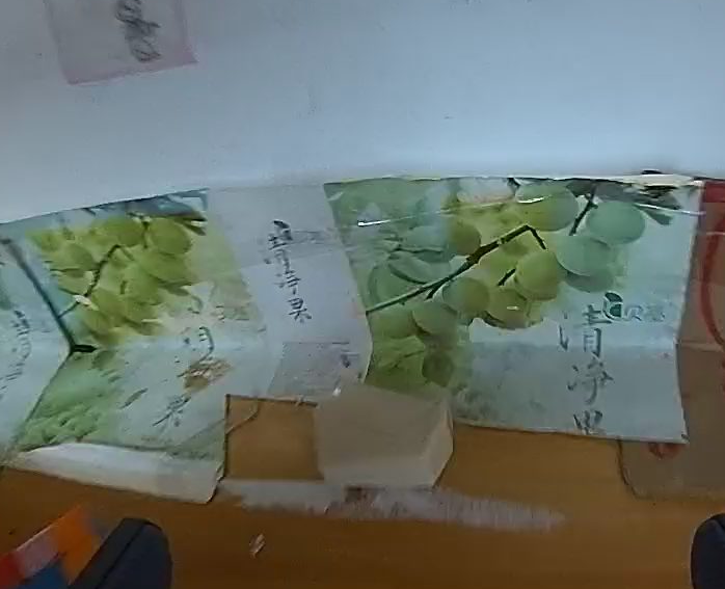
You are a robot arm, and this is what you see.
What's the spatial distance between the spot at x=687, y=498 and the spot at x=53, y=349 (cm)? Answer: 38.7 centimetres or so.
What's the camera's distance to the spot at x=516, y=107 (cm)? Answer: 23.6 centimetres.
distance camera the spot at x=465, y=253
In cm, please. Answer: Its depth is about 28.4 centimetres.
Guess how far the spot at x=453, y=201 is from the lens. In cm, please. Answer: 26.5 centimetres or so.
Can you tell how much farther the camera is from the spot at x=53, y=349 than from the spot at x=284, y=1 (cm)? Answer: 17.0 centimetres farther.
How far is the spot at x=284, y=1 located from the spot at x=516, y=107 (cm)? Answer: Roughly 10.0 centimetres.
